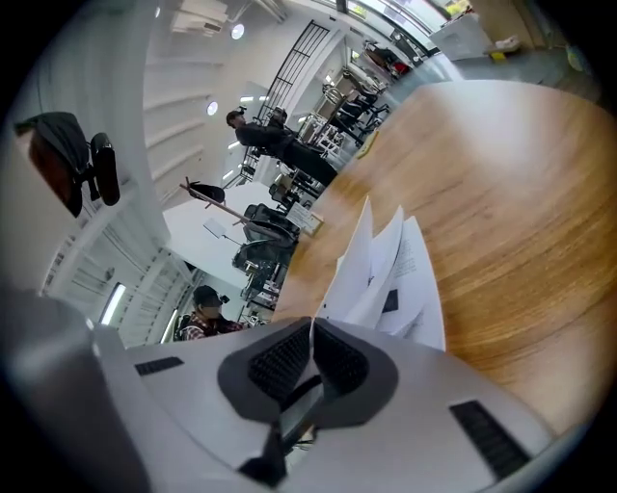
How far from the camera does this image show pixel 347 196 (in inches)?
20.01

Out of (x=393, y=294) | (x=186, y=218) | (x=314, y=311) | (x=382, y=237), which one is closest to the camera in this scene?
(x=393, y=294)

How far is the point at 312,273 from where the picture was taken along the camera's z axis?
17.69 inches

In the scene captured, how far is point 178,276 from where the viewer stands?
11.481ft

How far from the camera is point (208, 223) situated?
2.414 metres

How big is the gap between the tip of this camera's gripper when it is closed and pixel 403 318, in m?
0.127

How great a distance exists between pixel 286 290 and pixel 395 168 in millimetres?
581

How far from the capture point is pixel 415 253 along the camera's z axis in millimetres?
179

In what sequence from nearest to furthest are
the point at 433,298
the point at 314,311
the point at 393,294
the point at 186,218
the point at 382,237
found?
the point at 433,298 < the point at 393,294 < the point at 382,237 < the point at 314,311 < the point at 186,218

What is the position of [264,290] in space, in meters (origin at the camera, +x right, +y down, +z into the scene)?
(-0.538, 0.494, 1.566)

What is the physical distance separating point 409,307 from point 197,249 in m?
3.668

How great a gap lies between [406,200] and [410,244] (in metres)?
0.098

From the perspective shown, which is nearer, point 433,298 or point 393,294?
point 433,298

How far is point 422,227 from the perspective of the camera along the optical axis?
0.183 metres

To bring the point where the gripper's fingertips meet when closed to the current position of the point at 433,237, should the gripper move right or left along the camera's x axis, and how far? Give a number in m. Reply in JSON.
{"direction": "right", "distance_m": 0.169}

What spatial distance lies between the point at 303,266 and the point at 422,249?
0.444 meters

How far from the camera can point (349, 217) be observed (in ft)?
1.374

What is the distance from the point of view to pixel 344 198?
1.715 feet

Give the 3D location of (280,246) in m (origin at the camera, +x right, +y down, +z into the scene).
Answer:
(-0.219, 0.001, 0.977)

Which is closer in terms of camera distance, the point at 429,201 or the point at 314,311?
the point at 429,201

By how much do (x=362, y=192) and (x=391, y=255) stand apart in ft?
0.932

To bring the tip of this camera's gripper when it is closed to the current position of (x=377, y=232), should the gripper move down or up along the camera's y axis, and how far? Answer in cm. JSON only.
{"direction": "up", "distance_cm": 8.1}

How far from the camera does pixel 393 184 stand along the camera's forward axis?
11.51 inches

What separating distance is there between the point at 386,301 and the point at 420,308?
0.050 meters

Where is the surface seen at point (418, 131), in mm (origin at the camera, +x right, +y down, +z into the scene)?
(285, -310, 275)

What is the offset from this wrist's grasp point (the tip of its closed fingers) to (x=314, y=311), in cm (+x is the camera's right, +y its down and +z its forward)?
(1.3, 10.2, 22.5)

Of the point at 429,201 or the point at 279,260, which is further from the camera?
the point at 279,260
